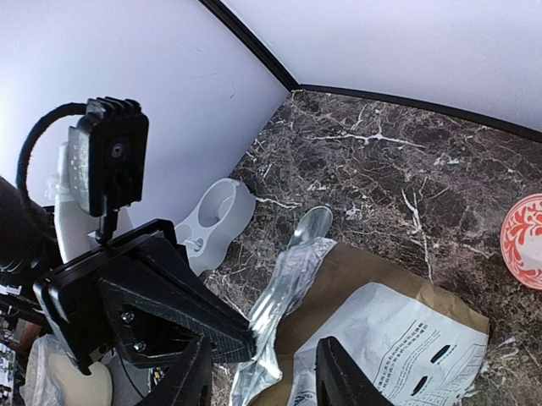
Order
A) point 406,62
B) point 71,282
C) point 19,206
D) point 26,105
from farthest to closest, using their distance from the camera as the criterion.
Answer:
point 26,105, point 406,62, point 19,206, point 71,282

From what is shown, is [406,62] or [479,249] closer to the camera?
[479,249]

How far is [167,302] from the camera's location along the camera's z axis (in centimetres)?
11.9

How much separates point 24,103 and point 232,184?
54.4 cm

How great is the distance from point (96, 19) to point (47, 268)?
2.057 feet

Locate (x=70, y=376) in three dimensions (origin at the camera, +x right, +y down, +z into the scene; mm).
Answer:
(-550, 495, 599)

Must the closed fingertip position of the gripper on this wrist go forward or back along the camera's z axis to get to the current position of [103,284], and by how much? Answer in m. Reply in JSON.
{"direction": "forward", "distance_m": 0.027}

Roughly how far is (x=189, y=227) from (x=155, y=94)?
1.132 ft

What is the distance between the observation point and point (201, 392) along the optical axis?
84 mm

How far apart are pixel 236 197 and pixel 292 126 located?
0.767 ft

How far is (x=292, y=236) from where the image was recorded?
544mm

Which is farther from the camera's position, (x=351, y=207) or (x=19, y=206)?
(x=351, y=207)

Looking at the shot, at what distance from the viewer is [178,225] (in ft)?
2.43

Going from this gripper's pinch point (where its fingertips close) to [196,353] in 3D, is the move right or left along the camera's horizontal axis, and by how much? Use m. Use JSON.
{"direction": "left", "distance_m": 0.021}

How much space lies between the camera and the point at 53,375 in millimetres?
557

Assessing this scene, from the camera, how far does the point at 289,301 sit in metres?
0.12

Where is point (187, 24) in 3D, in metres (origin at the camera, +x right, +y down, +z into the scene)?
(-0.191, -0.454, 0.621)

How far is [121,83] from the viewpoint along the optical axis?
595 millimetres

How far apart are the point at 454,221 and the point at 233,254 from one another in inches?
17.48

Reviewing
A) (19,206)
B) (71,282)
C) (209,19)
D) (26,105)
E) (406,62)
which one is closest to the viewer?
(71,282)

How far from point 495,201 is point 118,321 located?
451mm

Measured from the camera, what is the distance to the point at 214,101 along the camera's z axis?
736 mm

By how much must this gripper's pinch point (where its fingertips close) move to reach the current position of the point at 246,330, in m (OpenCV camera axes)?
(-0.007, 0.003, 0.024)

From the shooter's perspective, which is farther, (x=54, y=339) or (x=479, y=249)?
(x=54, y=339)

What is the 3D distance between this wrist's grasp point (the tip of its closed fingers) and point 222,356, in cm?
3.6

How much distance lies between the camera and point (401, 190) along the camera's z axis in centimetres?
43.4

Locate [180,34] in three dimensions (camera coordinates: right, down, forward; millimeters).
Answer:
(-207, -425, 623)
